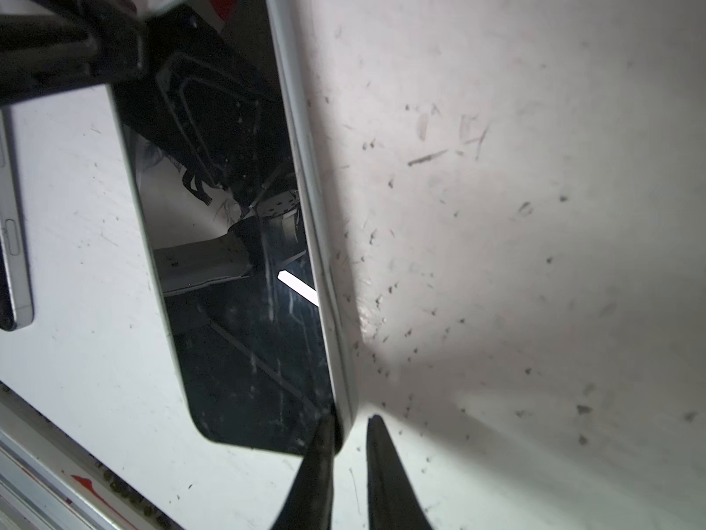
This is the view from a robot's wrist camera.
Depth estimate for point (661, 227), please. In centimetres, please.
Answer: 7.7 cm
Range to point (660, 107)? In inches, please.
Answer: 2.9 in
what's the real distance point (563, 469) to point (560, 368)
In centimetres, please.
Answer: 3.3 cm
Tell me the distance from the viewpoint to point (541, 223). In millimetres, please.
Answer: 84 mm
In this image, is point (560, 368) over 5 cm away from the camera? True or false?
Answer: true
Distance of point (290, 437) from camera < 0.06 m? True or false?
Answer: false
